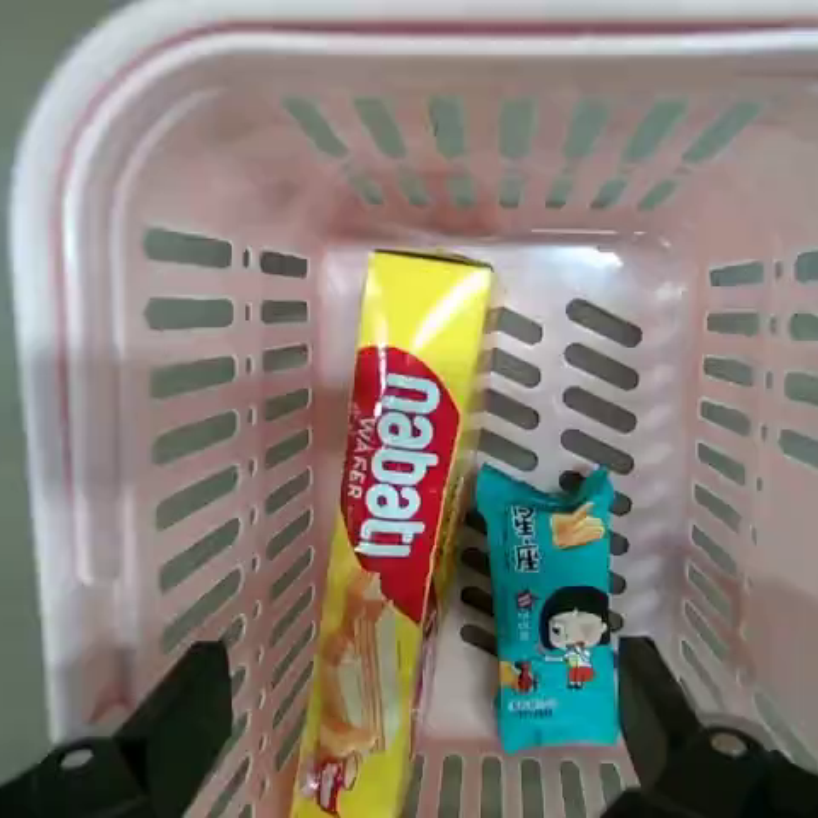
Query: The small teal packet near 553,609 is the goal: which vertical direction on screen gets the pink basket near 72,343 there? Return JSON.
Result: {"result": "down"}
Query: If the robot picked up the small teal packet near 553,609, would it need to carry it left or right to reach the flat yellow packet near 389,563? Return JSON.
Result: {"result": "left"}
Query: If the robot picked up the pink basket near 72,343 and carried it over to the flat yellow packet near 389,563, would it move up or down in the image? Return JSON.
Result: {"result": "down"}
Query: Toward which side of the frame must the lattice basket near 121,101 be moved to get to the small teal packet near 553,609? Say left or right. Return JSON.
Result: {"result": "right"}
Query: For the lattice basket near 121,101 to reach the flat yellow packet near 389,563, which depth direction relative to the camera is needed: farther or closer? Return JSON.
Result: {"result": "farther"}
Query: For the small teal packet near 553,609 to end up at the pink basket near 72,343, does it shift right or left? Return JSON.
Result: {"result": "left"}
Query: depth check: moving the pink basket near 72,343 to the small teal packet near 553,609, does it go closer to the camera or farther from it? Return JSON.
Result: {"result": "farther"}
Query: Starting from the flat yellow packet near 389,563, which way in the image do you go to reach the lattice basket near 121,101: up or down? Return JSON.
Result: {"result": "up"}
